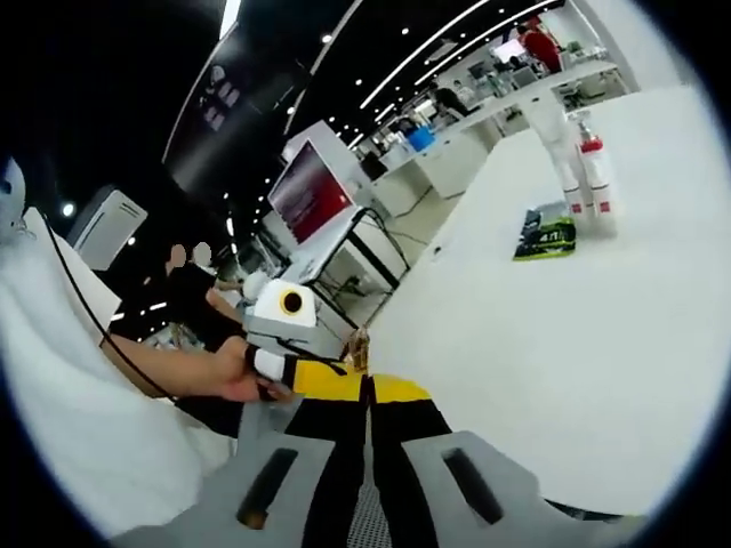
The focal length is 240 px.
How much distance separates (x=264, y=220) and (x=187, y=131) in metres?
4.800

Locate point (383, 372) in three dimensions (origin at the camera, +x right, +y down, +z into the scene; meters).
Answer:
(0.026, 0.173, 0.381)

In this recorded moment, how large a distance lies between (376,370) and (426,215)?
292.9 cm

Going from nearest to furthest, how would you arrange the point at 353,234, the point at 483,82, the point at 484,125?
the point at 353,234 < the point at 484,125 < the point at 483,82

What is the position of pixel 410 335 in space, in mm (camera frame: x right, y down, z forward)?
(75, 115, 411)

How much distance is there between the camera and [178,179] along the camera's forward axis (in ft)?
2.105

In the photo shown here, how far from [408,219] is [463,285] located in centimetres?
319.0

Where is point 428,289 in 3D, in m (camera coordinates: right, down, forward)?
(0.125, 0.039, 0.483)

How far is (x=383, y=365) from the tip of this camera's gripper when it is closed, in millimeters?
290

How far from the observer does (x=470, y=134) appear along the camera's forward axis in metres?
2.291

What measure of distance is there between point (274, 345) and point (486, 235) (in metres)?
0.457

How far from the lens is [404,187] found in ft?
11.835

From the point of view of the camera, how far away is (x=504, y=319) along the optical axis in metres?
0.292

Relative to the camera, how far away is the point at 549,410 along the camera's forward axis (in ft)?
0.508

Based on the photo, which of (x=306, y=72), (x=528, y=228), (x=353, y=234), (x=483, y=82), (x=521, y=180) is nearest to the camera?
(x=528, y=228)

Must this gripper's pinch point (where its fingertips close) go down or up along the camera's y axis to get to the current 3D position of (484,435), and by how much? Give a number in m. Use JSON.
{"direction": "down", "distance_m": 0.118}

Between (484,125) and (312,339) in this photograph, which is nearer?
(312,339)

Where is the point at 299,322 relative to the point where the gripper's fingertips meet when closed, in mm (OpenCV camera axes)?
(-86, 2, 126)

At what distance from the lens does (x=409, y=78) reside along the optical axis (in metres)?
4.320

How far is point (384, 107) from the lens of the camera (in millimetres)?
4827

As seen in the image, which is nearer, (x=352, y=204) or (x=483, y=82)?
(x=352, y=204)

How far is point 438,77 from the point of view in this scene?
4.135 m

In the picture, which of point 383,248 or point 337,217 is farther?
point 383,248

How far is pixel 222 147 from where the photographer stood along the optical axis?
1.846 ft

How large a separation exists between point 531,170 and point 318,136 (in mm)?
4601

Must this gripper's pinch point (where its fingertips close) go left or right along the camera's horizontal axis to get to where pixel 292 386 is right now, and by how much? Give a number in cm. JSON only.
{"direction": "left", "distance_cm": 7.0}

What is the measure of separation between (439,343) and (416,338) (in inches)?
2.05
